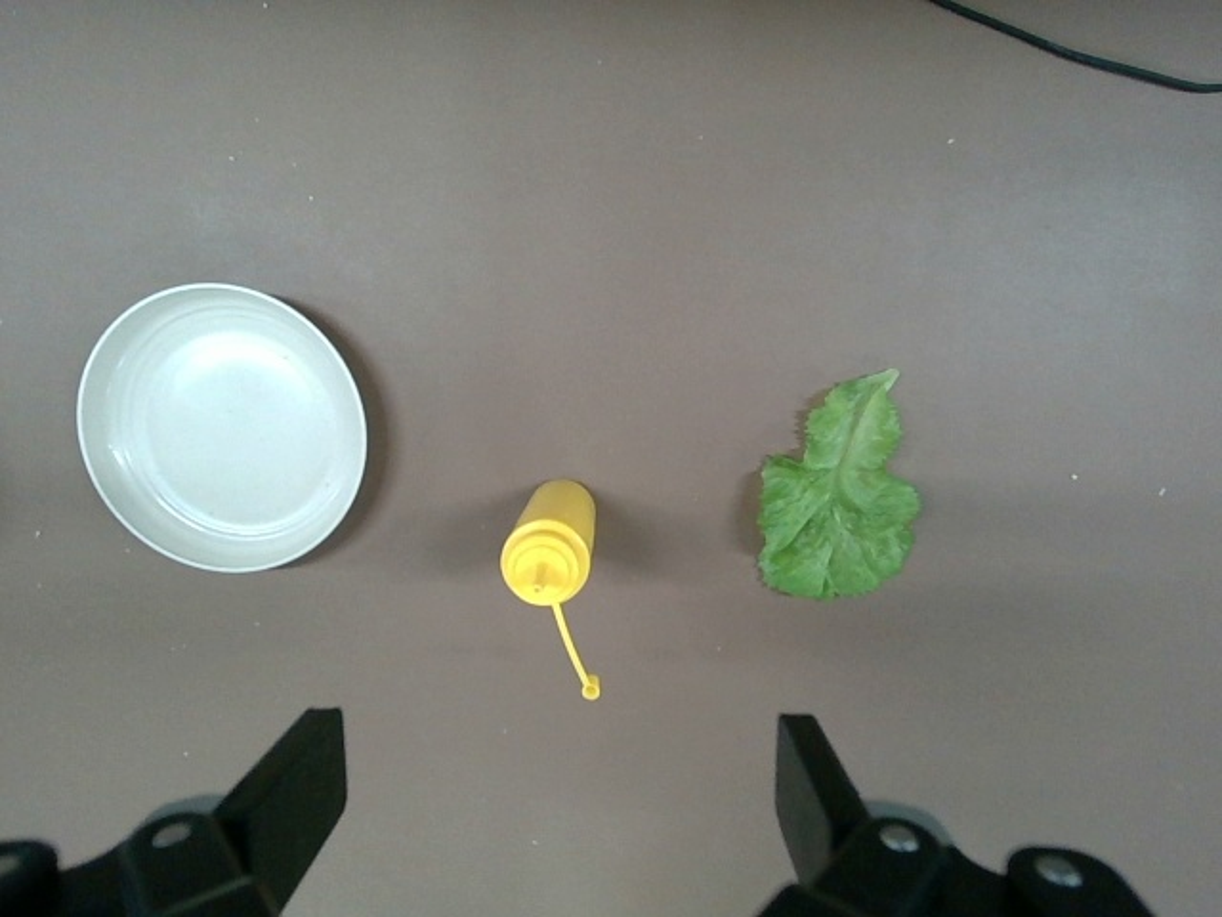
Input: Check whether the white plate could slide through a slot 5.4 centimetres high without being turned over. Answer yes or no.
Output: Yes
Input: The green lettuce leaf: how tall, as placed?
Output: I'd say 2.9 centimetres.
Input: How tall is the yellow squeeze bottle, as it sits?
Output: It stands 15.6 centimetres high.
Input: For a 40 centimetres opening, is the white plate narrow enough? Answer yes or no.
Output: Yes
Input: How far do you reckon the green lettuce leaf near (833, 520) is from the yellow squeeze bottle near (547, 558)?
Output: Close to 23.5 centimetres.
